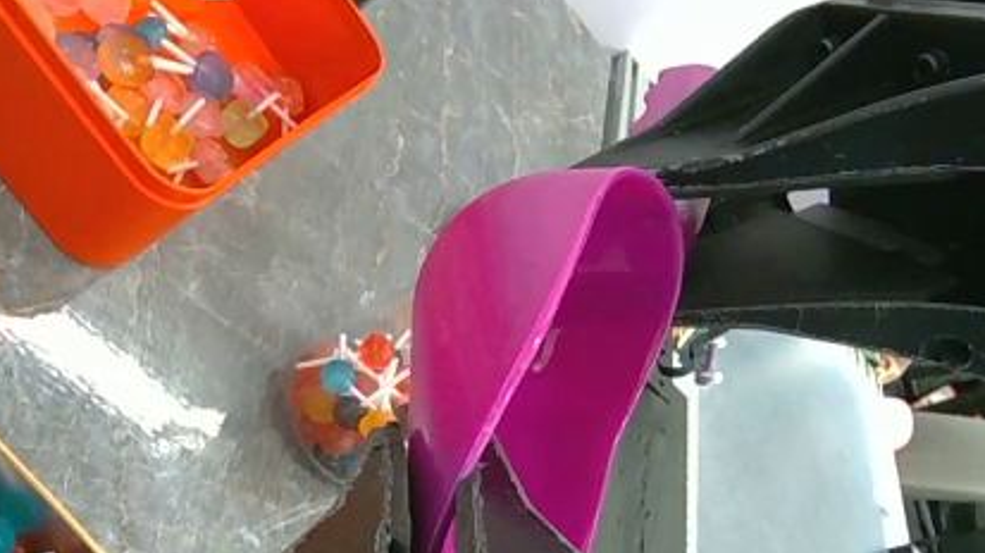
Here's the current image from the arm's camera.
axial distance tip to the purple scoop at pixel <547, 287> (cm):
1.1
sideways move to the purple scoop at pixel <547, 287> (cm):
1.6 to the right
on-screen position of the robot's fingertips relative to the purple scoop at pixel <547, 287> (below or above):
below
